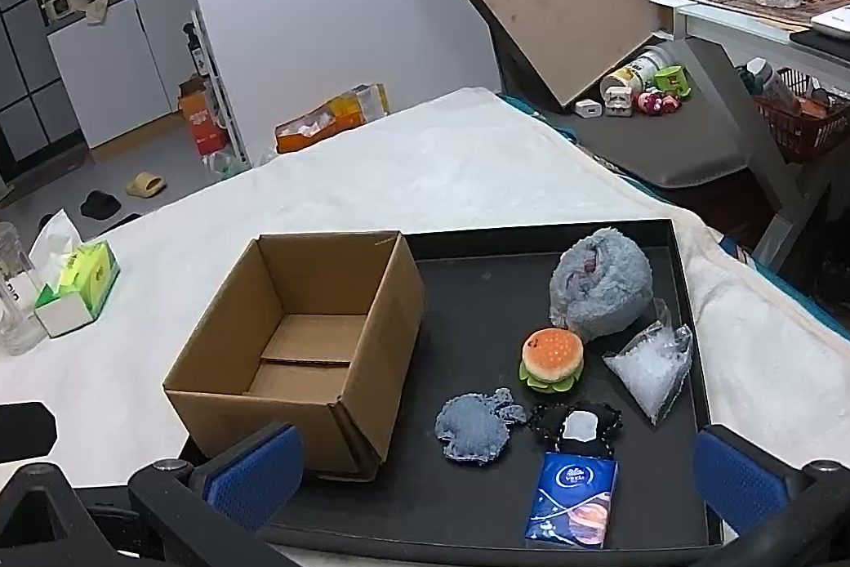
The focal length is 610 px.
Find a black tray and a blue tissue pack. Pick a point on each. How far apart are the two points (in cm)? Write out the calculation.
Black tray: pixel (427, 506), depth ≈ 42.4 cm
Blue tissue pack: pixel (571, 499), depth ≈ 38.9 cm
Difference in the image plane ≈ 10.3 cm
Depth difference = 42.4 - 38.9 = 3.5 cm
Total distance = √(difference in the image plane² + depth difference²) = √(10.3² + 3.5²) = 10.9 cm
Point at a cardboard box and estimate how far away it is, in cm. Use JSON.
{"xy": [309, 329], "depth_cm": 58.0}
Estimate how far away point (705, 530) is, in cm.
37.5
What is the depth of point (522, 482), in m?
0.43
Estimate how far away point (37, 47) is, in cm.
245.7
